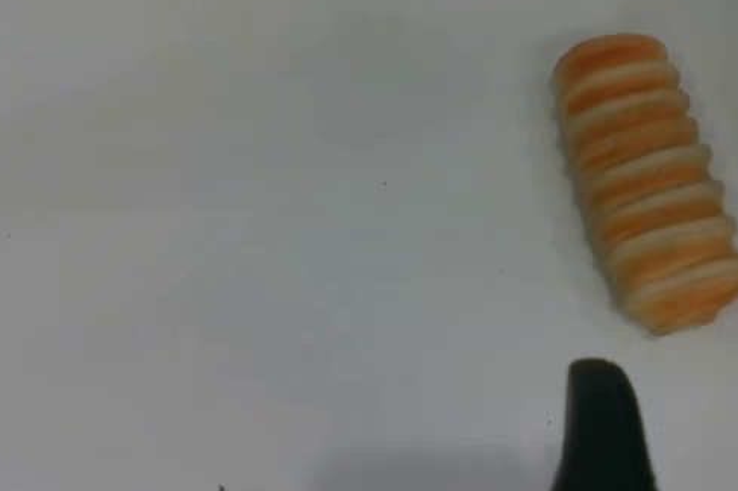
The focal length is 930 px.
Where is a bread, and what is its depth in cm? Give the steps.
Position in the image: (661, 226)
Edges: (599, 38), (694, 324)
Size in pixels = √((694 − 599)² + (324 − 38)²) = 301 px
Real size ≈ 14.5 cm
Depth = focal length × real size ÷ size in pixels = 930 × 14.5 ÷ 301 = 44.8 cm
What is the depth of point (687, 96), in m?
0.480
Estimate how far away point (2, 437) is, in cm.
44.1
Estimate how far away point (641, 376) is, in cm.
44.2
